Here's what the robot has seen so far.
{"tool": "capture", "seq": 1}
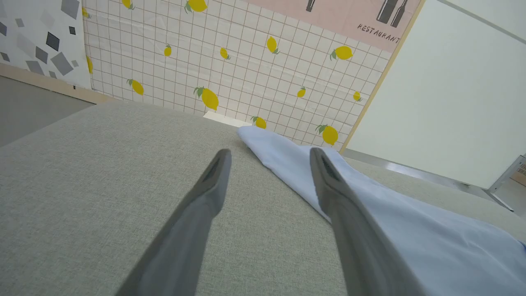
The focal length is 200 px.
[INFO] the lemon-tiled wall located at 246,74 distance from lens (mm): 867
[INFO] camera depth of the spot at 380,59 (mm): 797
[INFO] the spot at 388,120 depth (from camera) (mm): 1087
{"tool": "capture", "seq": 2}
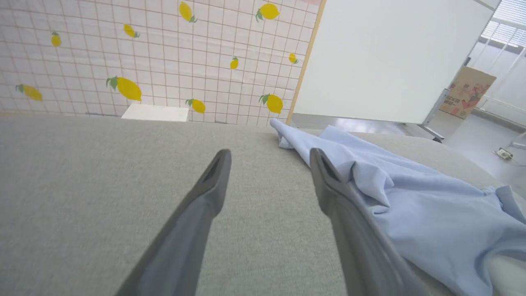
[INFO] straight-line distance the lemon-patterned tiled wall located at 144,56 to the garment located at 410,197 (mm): 865
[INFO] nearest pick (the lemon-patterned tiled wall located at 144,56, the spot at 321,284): spot at 321,284
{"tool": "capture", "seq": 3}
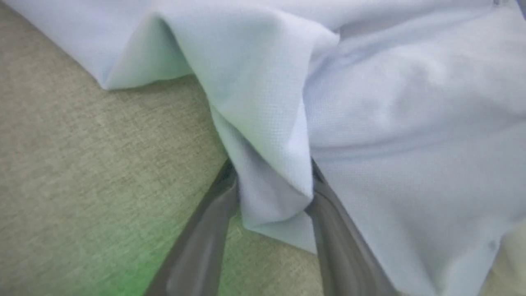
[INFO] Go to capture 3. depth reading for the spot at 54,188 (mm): 67
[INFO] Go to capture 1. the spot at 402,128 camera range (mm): 1103
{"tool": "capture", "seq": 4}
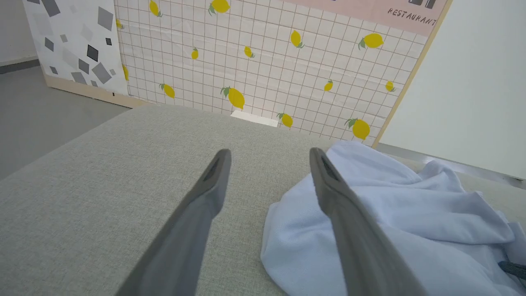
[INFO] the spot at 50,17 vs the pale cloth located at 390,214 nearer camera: pale cloth located at 390,214
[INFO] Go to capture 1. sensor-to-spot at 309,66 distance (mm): 831
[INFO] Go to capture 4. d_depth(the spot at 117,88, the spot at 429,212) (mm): 783
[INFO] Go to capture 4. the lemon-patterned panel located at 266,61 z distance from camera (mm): 845
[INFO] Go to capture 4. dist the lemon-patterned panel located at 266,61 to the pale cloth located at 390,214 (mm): 743
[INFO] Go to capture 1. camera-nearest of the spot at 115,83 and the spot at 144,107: spot at 144,107
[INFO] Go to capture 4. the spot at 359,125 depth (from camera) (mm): 911
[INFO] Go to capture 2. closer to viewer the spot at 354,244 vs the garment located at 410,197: spot at 354,244
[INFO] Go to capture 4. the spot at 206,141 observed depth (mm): 346
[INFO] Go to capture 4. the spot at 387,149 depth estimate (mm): 1122
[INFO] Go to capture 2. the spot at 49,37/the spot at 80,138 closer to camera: spot at 80,138
